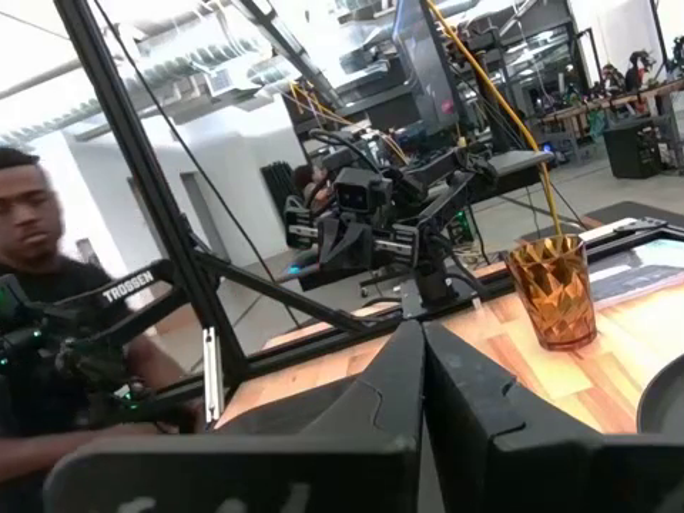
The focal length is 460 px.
Which way should the cup slide to get closer to the centre of the photo, left or right?
left
Would a gripper nudging the cup straight to the image's vertical midline push it right or left?
left
